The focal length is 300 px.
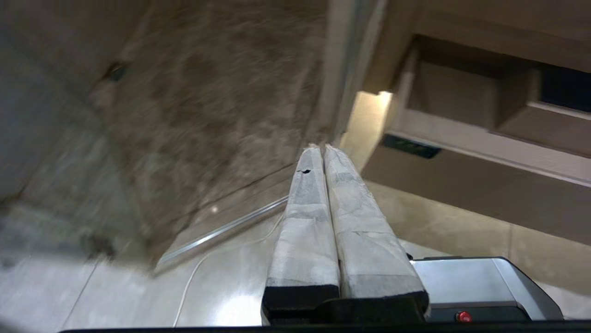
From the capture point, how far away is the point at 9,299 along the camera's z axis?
842mm

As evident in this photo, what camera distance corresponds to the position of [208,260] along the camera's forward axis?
86.2 centimetres

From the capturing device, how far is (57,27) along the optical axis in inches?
44.94

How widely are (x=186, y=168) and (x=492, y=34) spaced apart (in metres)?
0.873

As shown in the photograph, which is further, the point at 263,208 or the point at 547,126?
the point at 263,208

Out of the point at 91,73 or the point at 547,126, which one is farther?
the point at 91,73

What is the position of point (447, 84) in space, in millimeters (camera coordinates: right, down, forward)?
(404, -234, 787)

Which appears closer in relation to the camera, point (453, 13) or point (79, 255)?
point (453, 13)

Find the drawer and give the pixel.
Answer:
(461,138)

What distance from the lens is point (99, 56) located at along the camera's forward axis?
1.140 metres

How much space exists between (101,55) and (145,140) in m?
0.442

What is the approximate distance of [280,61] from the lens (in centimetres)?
102.7

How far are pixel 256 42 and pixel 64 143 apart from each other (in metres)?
0.765

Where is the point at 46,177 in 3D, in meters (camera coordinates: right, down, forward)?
(-0.828, 0.016, 0.972)

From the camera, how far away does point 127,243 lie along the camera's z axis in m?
0.887

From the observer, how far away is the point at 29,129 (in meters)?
1.042

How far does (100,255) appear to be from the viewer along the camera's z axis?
2.882 feet

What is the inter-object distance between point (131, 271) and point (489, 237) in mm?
1084
